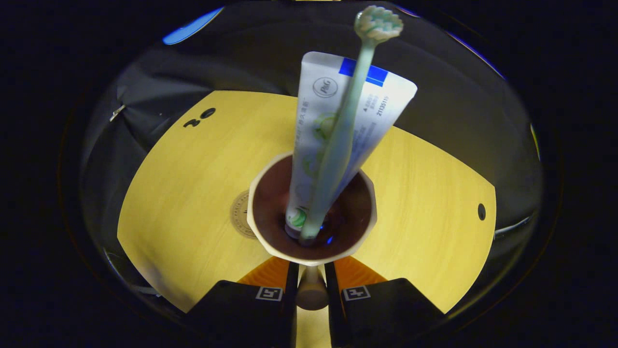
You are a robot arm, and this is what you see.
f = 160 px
Input: Out of the spot at <250, 165> and the spot at <252, 280>, which is closer in?
Output: The spot at <252, 280>
Input: What's the spatial distance between the spot at <392, 238> and the spot at <258, 157>?
Output: 283 mm
Input: The spot at <258, 157> and the spot at <392, 238>: which one is nearer to the camera?
Output: The spot at <392, 238>
Input: Find the difference in distance from the camera, the spot at <191, 175> versus the spot at <285, 285>.
Output: 185 mm
Input: How far away from the viewer does the spot at <267, 159> sit?
Output: 274 mm
Input: dist the spot at <250, 165> to the spot at <252, 280>?
Output: 228 mm
